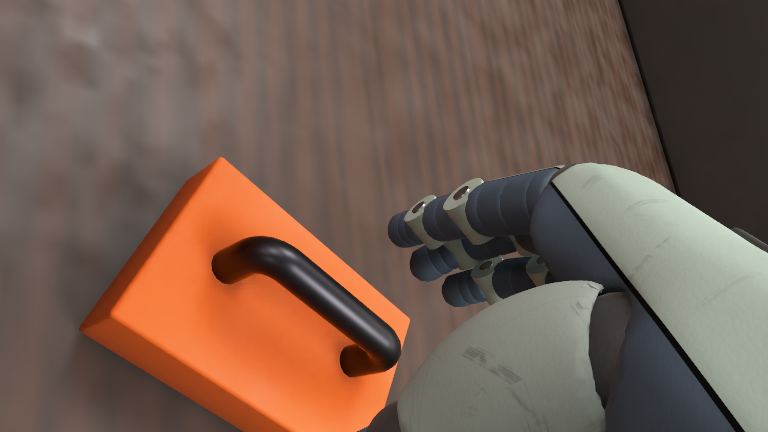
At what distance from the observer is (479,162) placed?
1.647 feet

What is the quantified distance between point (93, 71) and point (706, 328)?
28.2 centimetres

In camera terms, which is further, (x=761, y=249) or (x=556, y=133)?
(x=556, y=133)

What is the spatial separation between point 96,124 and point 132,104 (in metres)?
0.02

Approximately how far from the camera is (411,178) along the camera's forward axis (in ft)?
1.39

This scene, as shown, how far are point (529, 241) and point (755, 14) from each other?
0.93 metres

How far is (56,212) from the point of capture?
0.24 meters

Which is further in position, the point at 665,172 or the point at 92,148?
the point at 665,172

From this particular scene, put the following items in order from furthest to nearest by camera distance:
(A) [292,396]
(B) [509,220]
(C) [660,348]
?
(A) [292,396], (B) [509,220], (C) [660,348]

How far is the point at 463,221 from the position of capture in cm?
15.2

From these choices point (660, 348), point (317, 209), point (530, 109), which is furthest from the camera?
point (530, 109)

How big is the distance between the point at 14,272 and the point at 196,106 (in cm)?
12.5

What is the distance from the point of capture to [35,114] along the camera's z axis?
0.24m

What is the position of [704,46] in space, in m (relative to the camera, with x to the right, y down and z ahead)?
(0.511, -0.270, 0.907)

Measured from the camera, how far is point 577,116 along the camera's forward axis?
707 millimetres

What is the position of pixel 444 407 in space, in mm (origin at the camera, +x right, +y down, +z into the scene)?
(9, 28, 83)

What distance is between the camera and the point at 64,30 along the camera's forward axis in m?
0.27

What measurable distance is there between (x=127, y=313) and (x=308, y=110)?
0.19m

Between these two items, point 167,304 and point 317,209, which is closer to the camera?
point 167,304

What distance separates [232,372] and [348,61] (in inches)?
9.96

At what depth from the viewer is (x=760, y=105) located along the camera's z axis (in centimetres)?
84.1

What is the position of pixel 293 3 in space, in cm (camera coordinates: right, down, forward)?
(-6.2, -14.5, 38.9)

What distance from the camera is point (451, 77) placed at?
51.3 centimetres
